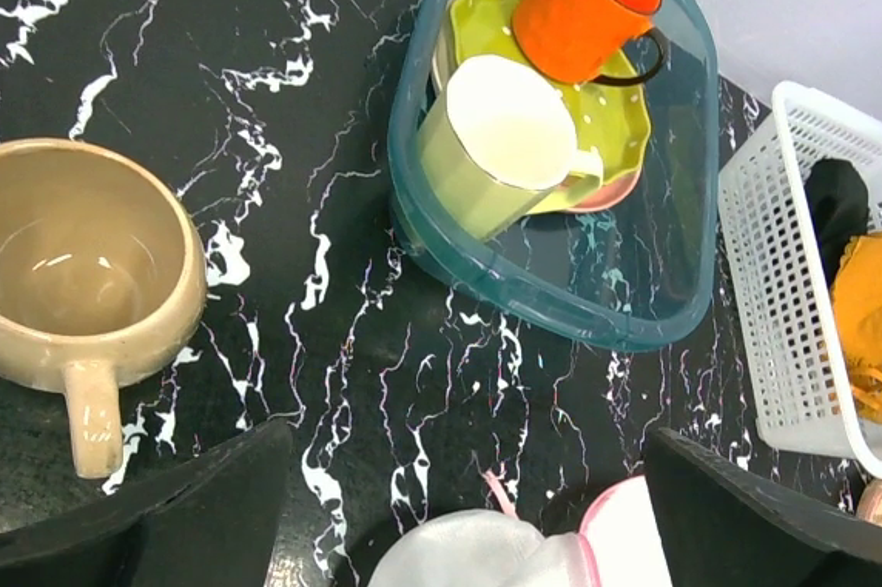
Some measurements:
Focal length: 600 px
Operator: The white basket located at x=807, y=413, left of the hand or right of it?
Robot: Right.
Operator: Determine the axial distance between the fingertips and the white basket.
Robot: Approx. 195 millimeters.
